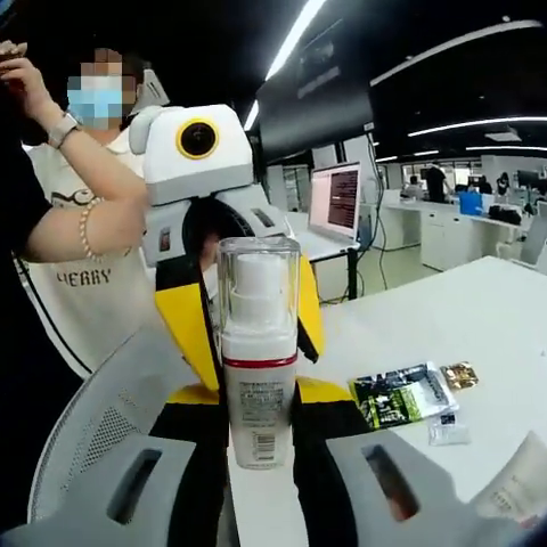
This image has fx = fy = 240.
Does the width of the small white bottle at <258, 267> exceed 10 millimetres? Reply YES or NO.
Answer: YES.
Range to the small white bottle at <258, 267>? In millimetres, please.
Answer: About 76 millimetres.
